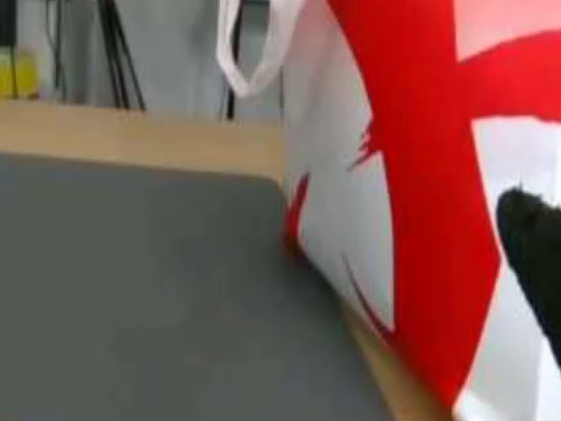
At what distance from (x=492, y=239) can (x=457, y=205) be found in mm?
19

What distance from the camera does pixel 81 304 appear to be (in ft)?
1.276

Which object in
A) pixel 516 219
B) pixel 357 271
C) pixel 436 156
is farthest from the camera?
pixel 357 271

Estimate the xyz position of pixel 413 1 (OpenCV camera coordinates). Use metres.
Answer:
(0.061, -0.073, 0.307)

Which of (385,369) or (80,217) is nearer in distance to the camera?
(385,369)

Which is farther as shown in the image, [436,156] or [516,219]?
[436,156]

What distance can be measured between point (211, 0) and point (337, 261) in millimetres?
2730

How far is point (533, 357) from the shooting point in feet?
0.966

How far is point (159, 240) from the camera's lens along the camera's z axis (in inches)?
19.34

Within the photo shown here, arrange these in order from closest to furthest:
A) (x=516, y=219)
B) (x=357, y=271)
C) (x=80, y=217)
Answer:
1. (x=516, y=219)
2. (x=357, y=271)
3. (x=80, y=217)

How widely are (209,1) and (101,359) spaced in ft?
9.109

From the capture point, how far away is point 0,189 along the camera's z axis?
1.734 feet

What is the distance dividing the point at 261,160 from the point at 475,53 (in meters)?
0.442

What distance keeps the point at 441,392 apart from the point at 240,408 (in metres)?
0.099

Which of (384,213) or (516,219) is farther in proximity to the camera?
(384,213)

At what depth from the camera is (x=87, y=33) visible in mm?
2588

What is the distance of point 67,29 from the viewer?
207.9 cm

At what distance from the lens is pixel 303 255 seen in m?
0.510

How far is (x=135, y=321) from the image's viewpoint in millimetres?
385

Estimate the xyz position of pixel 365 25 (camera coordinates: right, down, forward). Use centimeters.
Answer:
(4.2, -6.9, 32.9)

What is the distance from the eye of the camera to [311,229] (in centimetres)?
42.8

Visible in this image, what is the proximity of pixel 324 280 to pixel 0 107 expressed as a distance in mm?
500

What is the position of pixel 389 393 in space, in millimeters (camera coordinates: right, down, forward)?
(60, 76, 366)
